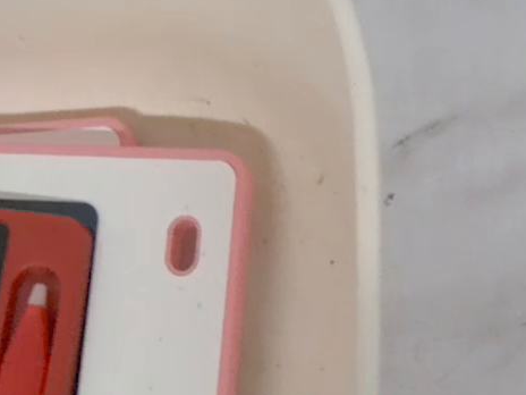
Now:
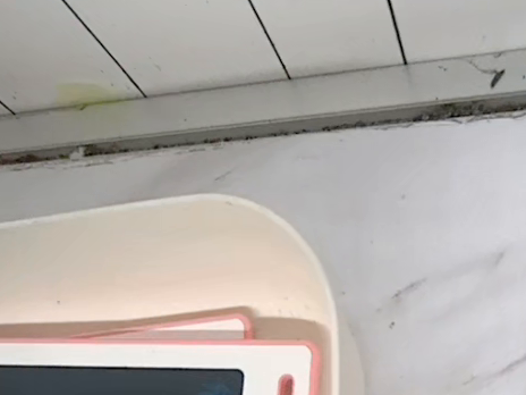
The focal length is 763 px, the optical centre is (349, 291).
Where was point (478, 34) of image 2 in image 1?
out of view
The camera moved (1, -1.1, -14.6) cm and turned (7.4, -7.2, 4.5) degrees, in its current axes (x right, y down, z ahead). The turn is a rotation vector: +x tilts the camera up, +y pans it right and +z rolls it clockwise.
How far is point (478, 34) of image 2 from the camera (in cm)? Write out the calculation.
Match in image 1: out of view, so can't triangulate
Depth by eye: about 32.8 cm
